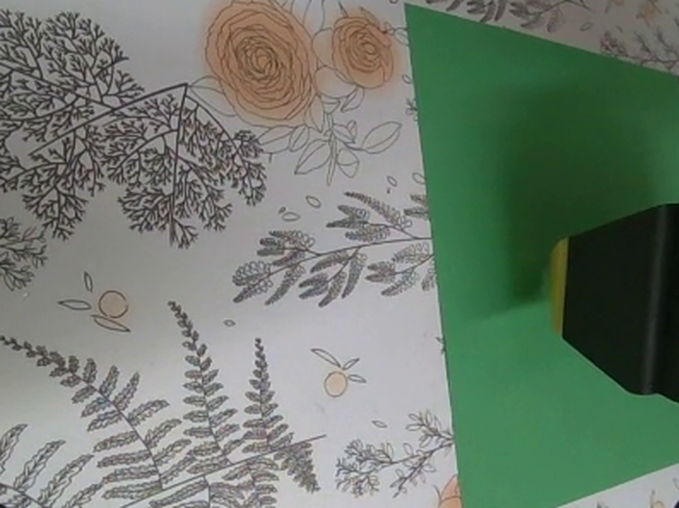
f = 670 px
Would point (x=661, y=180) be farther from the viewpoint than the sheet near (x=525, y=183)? yes
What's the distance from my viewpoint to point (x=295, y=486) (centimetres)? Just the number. 19.4
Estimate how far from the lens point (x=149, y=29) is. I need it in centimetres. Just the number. 19.2
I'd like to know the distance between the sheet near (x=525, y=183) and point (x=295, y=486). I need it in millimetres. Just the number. 156
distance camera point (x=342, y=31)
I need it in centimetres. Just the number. 23.3
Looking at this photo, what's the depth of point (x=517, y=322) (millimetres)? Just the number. 261
